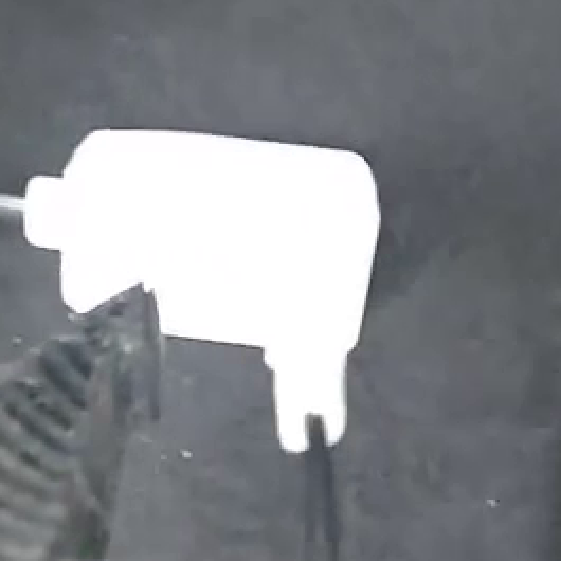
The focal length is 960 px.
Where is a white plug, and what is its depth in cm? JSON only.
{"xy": [248, 233], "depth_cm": 15.0}
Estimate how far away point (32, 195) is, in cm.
16.4
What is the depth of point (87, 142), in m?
0.162
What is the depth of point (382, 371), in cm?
17.6
